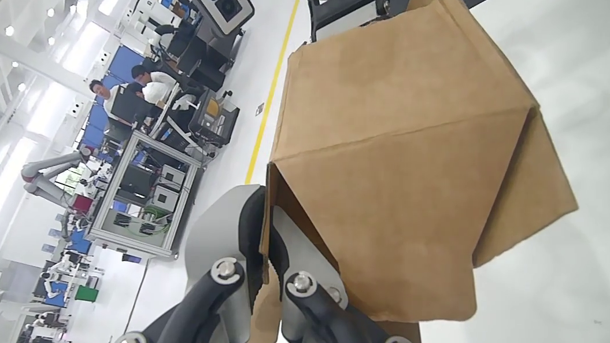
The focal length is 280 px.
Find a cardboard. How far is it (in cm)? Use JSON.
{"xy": [414, 156], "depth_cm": 8.8}
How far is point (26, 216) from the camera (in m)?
5.427
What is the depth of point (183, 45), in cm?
391.4
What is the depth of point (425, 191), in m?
0.090
